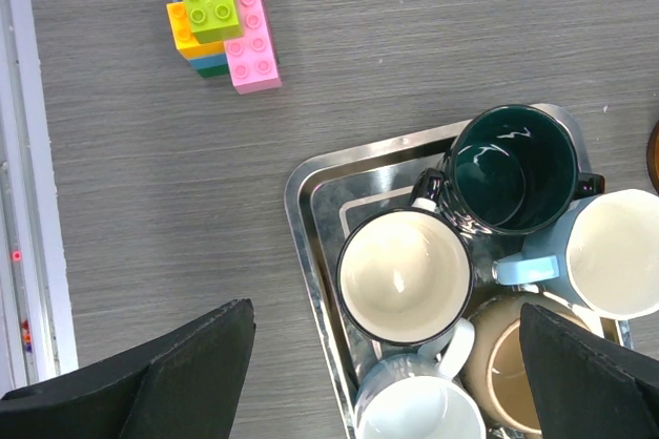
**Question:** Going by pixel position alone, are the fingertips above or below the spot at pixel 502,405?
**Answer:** In the photo, the fingertips are above the spot at pixel 502,405.

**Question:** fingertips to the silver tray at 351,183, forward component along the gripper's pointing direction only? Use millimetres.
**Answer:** It's 208 mm.

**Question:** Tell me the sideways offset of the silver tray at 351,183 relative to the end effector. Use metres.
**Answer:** It's 0.032 m left.

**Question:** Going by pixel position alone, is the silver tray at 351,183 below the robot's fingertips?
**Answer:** No.

